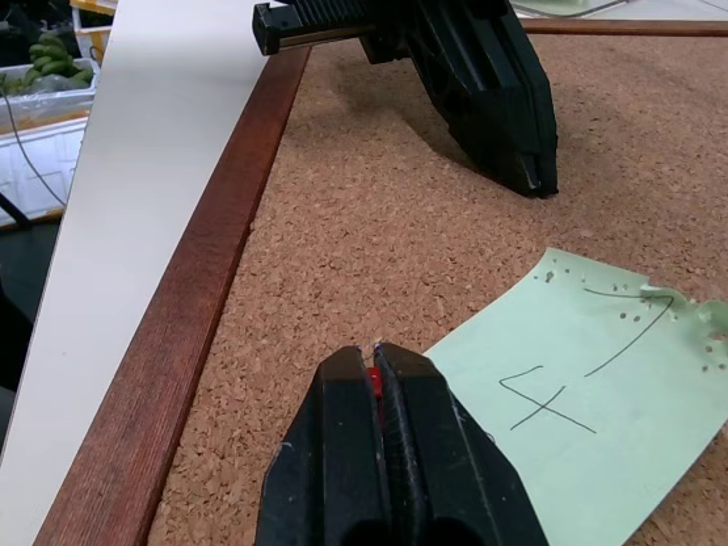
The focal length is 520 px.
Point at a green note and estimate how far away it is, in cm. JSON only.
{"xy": [598, 454], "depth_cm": 9.8}
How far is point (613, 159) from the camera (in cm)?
17.6
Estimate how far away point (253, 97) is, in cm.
21.1
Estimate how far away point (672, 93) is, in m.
0.21
